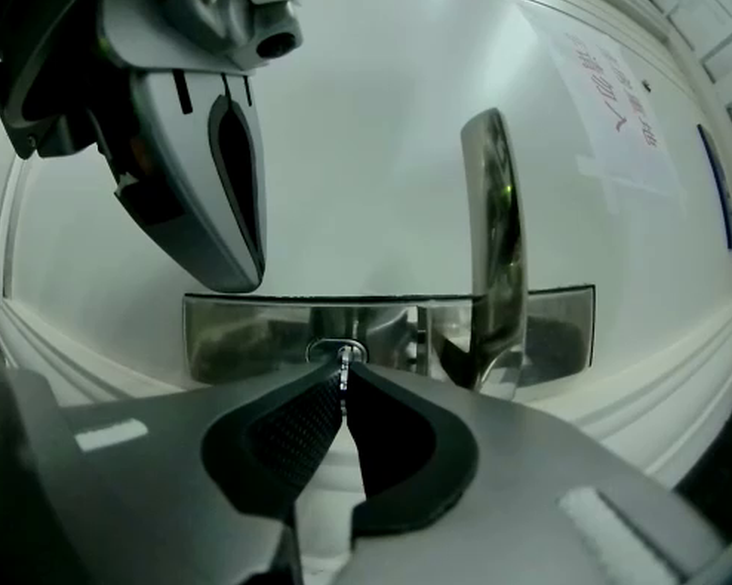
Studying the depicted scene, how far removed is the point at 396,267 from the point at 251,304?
4.13 inches

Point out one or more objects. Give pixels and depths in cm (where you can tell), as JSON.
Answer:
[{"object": "lever handle", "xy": [491, 219], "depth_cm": 8.2}, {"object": "plate", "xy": [242, 338], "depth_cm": 14.9}, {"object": "small metal key", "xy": [344, 376]}]

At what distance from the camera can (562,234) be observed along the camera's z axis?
14.0cm

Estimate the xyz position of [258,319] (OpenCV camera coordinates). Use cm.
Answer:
(-7.4, 2.0, 14.8)

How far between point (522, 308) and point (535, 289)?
96 mm

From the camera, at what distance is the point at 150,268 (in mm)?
152

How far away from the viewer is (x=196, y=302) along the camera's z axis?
0.496ft

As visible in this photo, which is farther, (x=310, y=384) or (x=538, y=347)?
(x=538, y=347)

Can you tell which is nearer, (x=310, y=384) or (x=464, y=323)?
(x=310, y=384)

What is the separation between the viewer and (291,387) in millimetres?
85

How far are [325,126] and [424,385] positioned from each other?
18.3 centimetres

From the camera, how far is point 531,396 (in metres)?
0.15

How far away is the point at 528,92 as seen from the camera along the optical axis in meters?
0.13

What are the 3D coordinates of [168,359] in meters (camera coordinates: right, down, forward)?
(-0.172, 0.066, 0.158)

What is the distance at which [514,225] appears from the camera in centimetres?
7.5

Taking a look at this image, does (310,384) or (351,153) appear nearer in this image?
(310,384)

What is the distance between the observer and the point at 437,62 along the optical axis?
13.2cm

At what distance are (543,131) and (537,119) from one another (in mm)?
13
